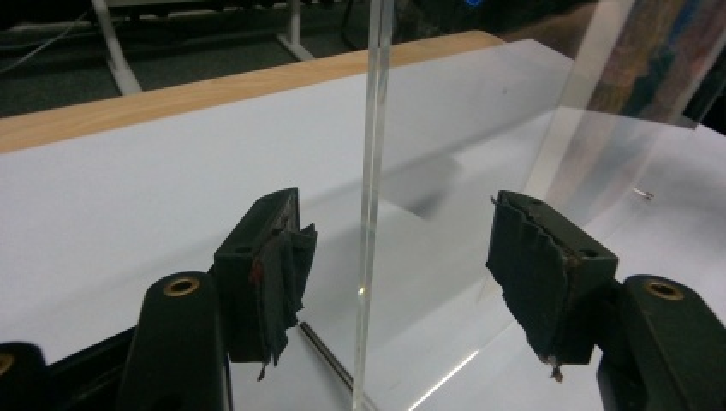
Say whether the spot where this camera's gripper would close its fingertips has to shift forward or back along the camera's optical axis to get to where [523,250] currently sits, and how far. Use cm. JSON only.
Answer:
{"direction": "back", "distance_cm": 2.6}

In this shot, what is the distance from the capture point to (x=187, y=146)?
30.2cm

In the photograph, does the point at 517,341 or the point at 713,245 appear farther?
the point at 713,245

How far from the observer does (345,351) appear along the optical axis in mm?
203

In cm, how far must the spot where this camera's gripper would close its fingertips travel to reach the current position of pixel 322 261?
14.0

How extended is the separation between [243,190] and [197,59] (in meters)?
1.670

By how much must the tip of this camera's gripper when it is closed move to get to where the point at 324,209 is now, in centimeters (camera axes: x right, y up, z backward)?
(-3.8, -0.1, -16.4)

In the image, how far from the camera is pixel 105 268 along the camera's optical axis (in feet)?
0.712

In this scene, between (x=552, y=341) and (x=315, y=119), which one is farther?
(x=315, y=119)

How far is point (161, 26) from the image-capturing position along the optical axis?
5.824 feet

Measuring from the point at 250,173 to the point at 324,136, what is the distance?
81 millimetres

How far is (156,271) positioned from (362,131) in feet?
0.689

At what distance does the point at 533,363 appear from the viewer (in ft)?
0.702

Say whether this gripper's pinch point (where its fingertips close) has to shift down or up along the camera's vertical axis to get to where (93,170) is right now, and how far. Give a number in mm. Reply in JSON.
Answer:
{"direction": "up", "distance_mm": 28}

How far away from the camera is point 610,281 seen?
7.0cm

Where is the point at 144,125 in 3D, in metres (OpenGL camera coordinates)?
(-0.185, 0.068, -0.312)

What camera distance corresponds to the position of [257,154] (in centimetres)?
30.7

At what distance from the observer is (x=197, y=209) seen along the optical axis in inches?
10.16

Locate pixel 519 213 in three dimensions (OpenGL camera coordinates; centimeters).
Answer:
(3.7, -0.2, -8.8)

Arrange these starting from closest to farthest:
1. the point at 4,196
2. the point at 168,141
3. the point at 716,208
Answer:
the point at 4,196, the point at 168,141, the point at 716,208

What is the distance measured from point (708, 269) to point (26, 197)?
499 millimetres

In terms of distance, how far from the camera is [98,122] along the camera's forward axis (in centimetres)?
33.2

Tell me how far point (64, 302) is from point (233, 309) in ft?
0.627

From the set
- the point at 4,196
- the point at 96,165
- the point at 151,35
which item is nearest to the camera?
the point at 4,196

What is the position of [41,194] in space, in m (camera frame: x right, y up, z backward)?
(-0.216, 0.008, -0.248)

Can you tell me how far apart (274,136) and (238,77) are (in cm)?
14.0
